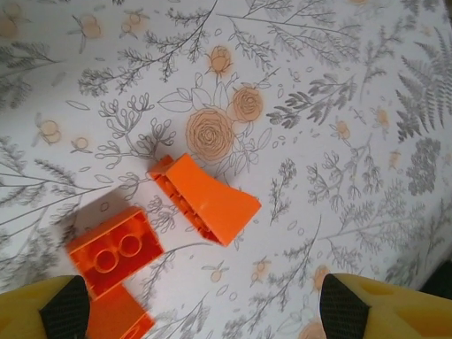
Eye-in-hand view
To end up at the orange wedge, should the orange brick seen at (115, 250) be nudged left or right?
right
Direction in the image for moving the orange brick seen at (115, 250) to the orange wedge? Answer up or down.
up
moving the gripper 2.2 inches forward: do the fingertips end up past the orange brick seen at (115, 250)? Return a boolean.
false
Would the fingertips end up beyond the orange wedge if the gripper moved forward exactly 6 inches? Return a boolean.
true
